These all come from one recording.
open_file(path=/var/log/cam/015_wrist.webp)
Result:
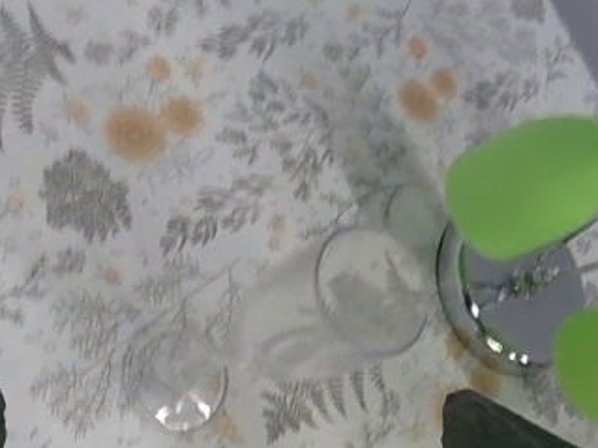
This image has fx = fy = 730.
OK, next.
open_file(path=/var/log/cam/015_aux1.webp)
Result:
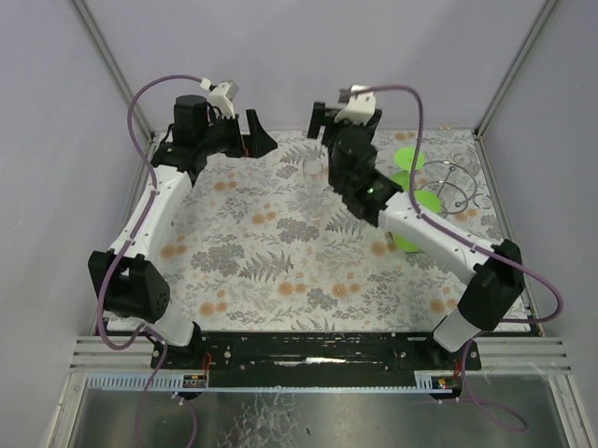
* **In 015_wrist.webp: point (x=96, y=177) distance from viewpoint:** 47 cm.
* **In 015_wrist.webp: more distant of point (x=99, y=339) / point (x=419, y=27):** Point (x=419, y=27).
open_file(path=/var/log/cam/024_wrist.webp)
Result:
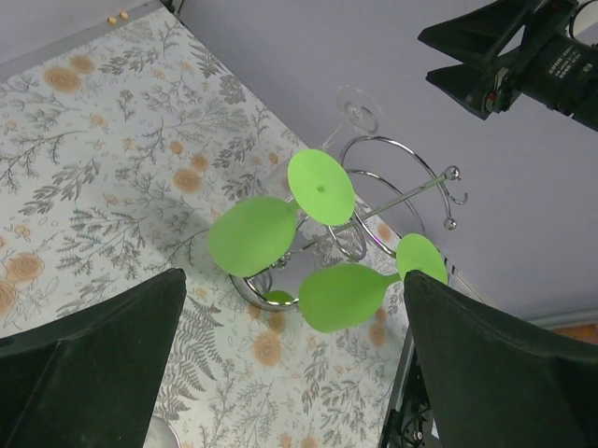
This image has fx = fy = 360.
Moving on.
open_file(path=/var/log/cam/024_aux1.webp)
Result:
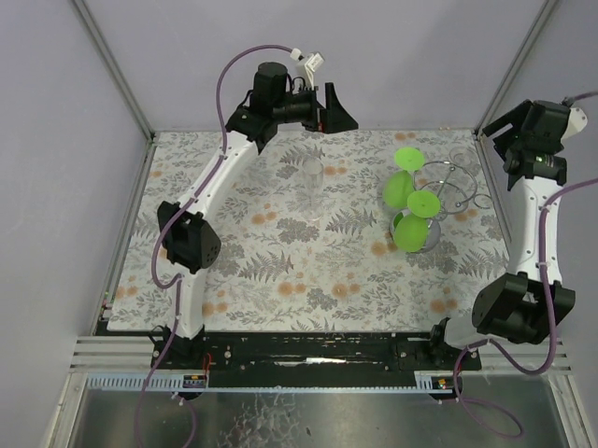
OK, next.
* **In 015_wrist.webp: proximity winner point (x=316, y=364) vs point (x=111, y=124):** Point (x=316, y=364).
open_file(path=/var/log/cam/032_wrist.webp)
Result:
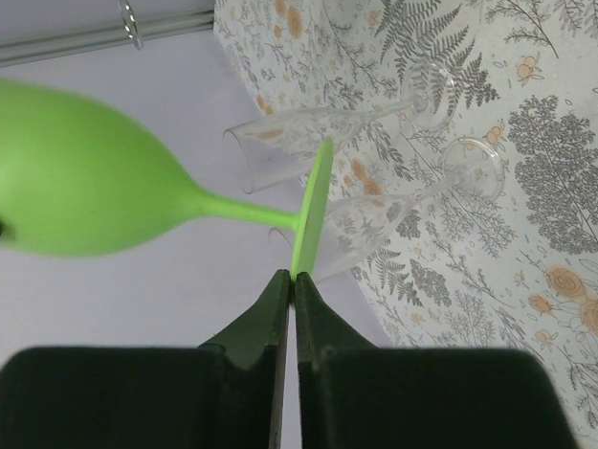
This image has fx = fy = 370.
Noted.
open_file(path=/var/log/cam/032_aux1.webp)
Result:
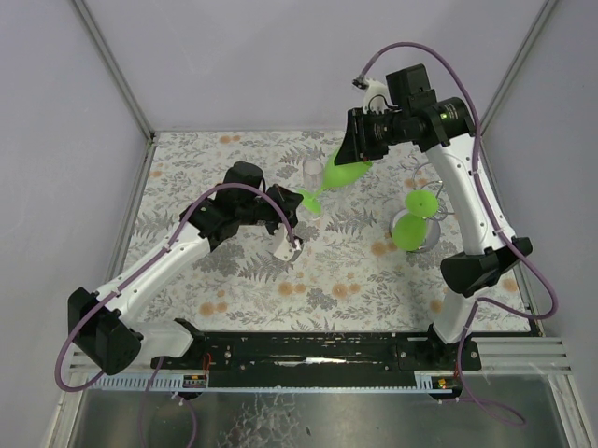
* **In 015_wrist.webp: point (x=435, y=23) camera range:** 69 cm.
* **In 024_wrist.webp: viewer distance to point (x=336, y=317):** 44 cm.
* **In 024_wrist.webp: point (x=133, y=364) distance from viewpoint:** 10 cm.
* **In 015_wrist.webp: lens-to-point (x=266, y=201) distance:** 53 cm.
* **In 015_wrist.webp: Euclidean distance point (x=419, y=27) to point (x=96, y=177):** 35 cm.
